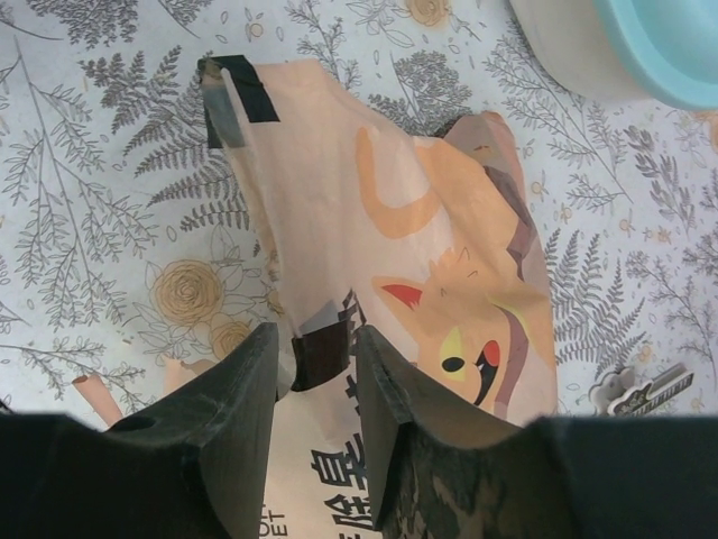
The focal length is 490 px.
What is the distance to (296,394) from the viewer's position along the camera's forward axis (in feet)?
0.52

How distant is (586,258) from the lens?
1.256 ft

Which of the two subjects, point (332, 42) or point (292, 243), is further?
point (332, 42)

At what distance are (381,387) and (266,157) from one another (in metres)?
0.09

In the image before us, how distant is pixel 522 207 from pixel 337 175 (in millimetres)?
155

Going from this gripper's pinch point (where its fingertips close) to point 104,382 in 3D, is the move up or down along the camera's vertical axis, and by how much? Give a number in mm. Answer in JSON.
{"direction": "down", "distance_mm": 44}

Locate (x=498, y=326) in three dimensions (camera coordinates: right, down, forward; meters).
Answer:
(0.070, 0.029, 0.250)

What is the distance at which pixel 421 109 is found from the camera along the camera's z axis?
0.32 m

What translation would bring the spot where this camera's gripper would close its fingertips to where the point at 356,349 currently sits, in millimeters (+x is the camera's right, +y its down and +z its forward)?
(12, 7, 16)

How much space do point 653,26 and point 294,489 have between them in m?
0.28

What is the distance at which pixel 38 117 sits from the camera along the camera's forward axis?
0.24m

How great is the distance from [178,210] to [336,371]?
160 millimetres

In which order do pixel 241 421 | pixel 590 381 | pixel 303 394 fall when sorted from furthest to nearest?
pixel 590 381
pixel 303 394
pixel 241 421

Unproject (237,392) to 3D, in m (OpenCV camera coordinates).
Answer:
(-0.023, 0.023, 0.089)

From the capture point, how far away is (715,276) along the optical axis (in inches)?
17.11

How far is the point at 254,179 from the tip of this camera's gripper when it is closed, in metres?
0.05

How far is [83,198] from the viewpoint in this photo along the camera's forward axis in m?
0.25

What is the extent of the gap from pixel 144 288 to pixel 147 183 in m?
0.06

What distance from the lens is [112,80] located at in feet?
0.84

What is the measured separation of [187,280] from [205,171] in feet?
0.21

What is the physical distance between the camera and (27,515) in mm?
28

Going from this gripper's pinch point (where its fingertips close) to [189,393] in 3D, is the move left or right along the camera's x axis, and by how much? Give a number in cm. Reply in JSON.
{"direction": "left", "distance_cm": 1.8}

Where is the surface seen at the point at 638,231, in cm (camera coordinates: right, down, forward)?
(21.9, -3.0, 40.0)

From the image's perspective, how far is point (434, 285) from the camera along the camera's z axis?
23.6 cm

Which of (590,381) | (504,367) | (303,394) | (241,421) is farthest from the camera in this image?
(590,381)

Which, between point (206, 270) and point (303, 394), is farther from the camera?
point (206, 270)
